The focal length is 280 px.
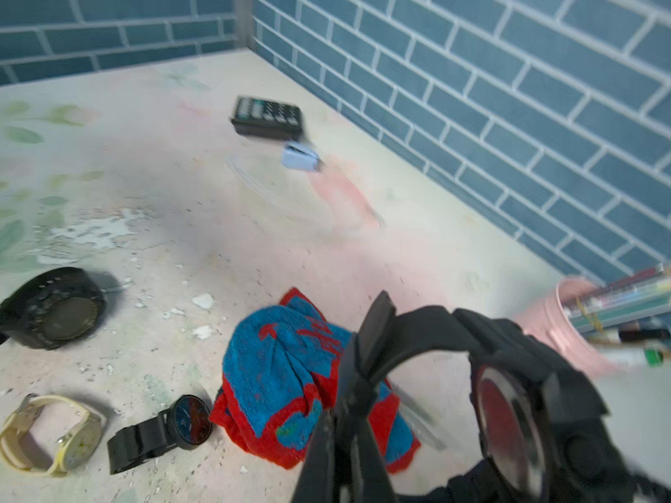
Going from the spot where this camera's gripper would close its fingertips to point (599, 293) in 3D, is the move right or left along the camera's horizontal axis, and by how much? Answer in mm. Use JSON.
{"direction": "right", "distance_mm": 279}

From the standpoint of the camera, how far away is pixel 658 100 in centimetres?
36.8

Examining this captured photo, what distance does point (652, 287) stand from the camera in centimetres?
26.4

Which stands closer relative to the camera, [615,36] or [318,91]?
[615,36]

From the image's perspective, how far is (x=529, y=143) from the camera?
0.48m

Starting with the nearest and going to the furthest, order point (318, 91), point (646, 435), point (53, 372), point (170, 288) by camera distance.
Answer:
point (53, 372) < point (170, 288) < point (646, 435) < point (318, 91)

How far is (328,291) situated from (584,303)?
285 mm

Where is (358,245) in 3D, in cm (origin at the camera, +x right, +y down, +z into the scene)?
(3.6, -0.8, 42.8)

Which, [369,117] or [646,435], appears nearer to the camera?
[646,435]

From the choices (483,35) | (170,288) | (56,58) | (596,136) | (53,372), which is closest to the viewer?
(53,372)

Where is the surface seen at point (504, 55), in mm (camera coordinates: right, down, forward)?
(265, -287, 453)

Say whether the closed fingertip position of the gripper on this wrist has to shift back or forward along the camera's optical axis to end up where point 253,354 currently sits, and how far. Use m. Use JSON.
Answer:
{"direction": "forward", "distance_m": 0.161}

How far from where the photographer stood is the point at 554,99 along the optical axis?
437mm

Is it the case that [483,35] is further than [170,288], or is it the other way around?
[483,35]

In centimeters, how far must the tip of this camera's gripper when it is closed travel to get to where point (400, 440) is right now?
19.9

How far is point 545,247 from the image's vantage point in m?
0.53

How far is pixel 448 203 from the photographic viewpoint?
55.7 centimetres

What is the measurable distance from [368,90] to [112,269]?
55.6 cm

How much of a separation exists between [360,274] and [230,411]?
8.83 inches

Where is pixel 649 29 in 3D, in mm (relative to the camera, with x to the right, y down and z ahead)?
(379, -250, 349)

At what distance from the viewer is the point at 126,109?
0.48 m

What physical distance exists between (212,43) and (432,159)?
1.909 feet

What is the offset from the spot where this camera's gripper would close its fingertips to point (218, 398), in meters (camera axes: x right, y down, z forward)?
(-0.107, 0.071, 0.159)

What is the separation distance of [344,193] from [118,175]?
0.33 meters

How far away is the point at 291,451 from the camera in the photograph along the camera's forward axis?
211 millimetres

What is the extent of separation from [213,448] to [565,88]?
617 mm

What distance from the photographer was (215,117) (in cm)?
53.0
